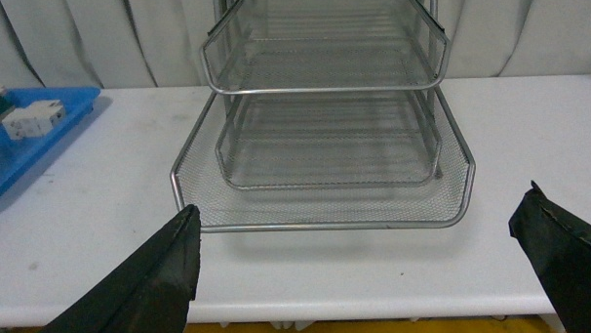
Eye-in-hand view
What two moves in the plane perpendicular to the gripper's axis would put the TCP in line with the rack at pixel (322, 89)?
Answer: Right by 0.1 centimeters; down by 9.8 centimeters.
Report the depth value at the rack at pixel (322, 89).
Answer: 38.6 centimeters.
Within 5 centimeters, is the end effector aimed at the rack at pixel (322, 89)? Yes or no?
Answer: No.
